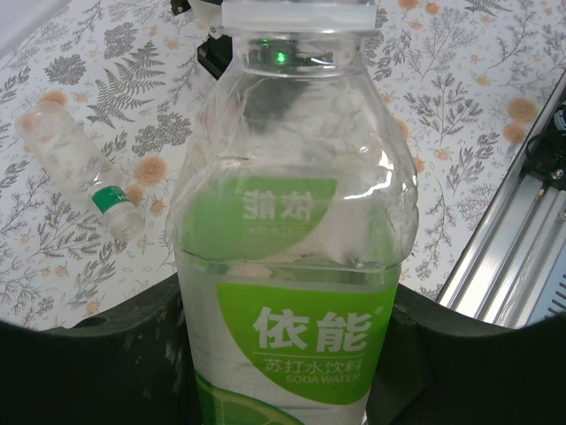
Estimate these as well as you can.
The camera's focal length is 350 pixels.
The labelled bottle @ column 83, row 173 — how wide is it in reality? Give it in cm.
Best guess: 6.7 cm.

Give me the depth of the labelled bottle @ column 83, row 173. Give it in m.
It's roughly 0.409 m from the lens.

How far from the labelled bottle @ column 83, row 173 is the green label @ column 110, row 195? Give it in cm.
Just about 5.3 cm.

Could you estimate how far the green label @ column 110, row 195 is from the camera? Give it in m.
The depth is 0.391 m.

